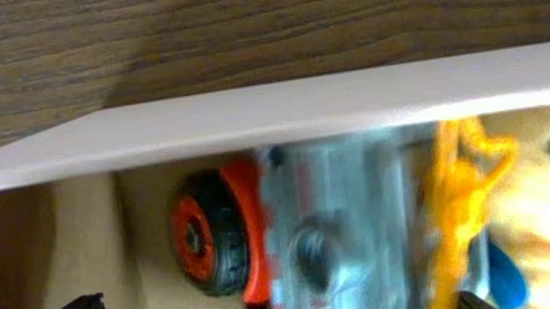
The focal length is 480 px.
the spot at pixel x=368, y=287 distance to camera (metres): 0.110
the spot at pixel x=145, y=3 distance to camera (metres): 0.162
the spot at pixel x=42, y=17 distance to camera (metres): 0.162
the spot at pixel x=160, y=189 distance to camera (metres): 0.170
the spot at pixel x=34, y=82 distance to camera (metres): 0.166
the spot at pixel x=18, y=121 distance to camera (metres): 0.169
